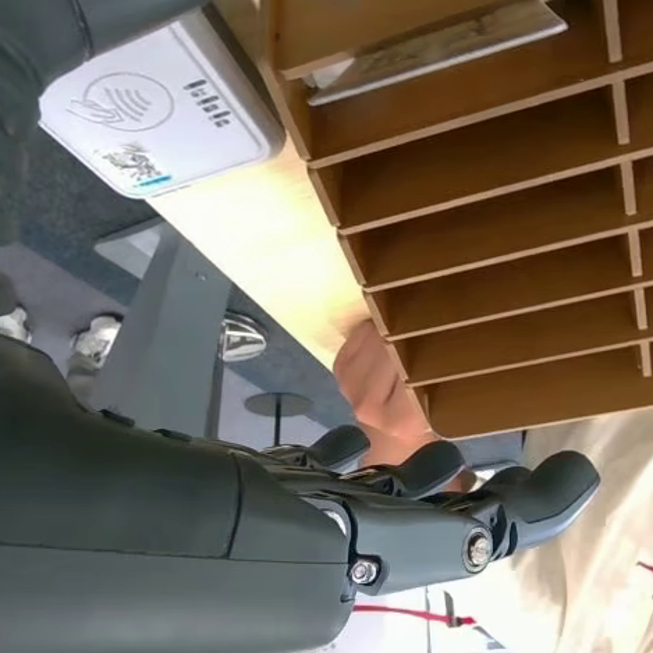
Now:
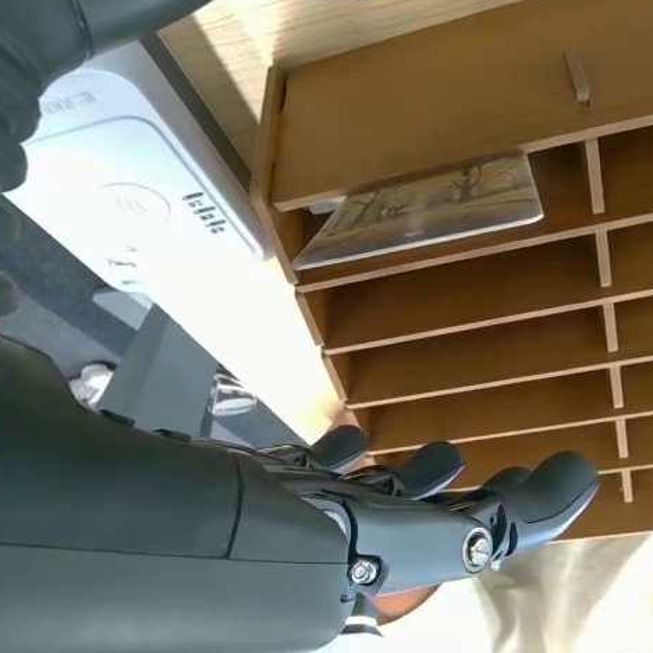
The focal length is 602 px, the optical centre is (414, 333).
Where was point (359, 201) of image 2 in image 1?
[369, 57]
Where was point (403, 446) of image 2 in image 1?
[421, 329]
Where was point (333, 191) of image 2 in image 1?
[341, 53]
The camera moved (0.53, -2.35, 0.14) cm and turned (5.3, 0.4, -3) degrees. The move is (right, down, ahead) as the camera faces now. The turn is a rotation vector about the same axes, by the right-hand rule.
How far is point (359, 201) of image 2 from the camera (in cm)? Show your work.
Match in image 1: (369, 57)
Lens distortion: small
Corrected for the turn = (369, 57) rotated by (-5.3, -0.4, 3) degrees = (379, 120)
Shift in y = 120 - 201 = -81 px
Pixels from centre = 120 - 333 = -213 px
Depth = (focal length · move down - pixels from centre · move ahead) / shift = (602 · (-2.35) - (-213) · 0.14) / (-81) = (-1414.7 - (-29.82)) / (-81) = -1384.88 / (-81) = 17.1 cm
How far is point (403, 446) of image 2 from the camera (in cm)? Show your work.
Match in image 1: (421, 329)
Lens distortion: small
Corrected for the turn = (421, 329) rotated by (-5.3, -0.4, 3) degrees = (416, 385)
Shift in y = 385 - 446 = -61 px
Pixels from centre = 385 - 333 = 52 px
Depth = (focal length · move down - pixels from centre · move ahead) / shift = (602 · (-2.35) - 52 · 0.14) / (-61) = (-1414.7 - 7.28) / (-61) = -1421.98 / (-61) = 23.3 cm
